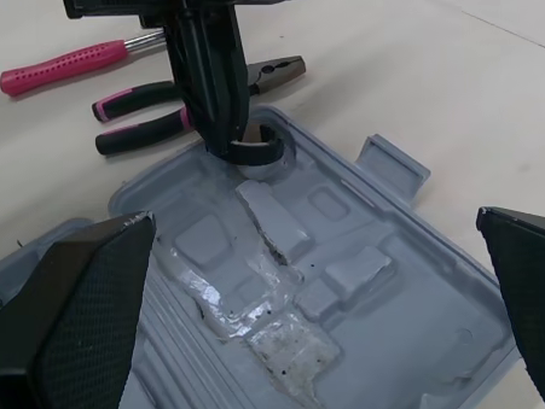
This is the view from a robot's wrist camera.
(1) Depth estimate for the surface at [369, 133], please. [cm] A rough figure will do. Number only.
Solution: 31
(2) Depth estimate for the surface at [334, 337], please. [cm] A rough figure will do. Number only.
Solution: 22
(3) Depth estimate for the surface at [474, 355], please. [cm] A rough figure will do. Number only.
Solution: 21
